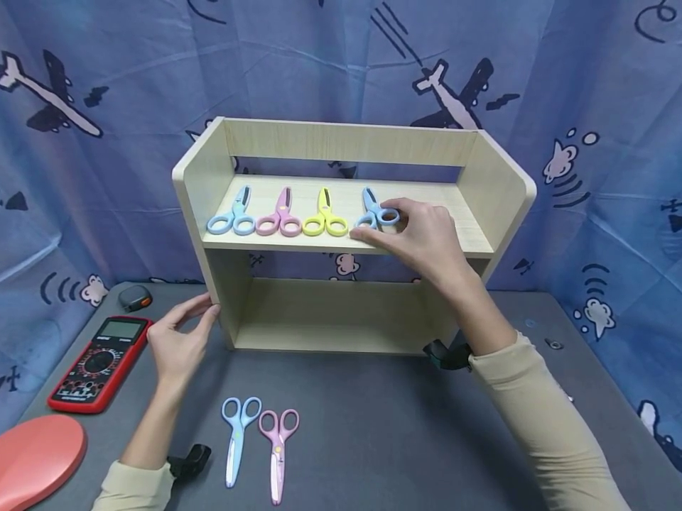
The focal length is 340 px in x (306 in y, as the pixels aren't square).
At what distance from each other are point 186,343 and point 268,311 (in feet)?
0.763

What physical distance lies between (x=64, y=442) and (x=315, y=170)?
1.989 ft

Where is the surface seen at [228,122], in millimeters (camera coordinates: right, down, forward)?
(-170, -222, 507)

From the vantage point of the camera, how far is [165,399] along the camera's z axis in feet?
1.414

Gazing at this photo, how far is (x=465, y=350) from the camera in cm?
40.6

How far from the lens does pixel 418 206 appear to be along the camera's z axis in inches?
15.92

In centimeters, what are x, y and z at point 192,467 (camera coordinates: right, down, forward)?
(-19.6, 31.0, 44.4)

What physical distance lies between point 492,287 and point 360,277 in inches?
11.72

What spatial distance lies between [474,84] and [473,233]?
0.268 metres

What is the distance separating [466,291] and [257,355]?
0.413m

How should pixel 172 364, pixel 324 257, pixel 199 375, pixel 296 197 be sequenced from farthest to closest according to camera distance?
pixel 324 257 → pixel 199 375 → pixel 296 197 → pixel 172 364

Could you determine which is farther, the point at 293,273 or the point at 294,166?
the point at 293,273

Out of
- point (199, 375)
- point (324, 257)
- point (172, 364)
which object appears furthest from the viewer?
point (324, 257)

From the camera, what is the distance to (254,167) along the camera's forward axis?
1.956 feet

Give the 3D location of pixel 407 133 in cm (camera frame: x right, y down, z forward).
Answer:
(10.2, -20.9, 52.8)

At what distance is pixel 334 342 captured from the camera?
0.636 meters

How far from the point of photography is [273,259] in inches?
29.27

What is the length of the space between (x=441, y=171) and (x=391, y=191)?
0.428ft

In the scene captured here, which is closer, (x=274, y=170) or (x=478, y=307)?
(x=478, y=307)

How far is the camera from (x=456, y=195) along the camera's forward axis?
22.09 inches

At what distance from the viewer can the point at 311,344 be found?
63.3 cm

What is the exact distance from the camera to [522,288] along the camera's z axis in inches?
31.49

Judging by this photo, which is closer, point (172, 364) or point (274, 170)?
point (172, 364)
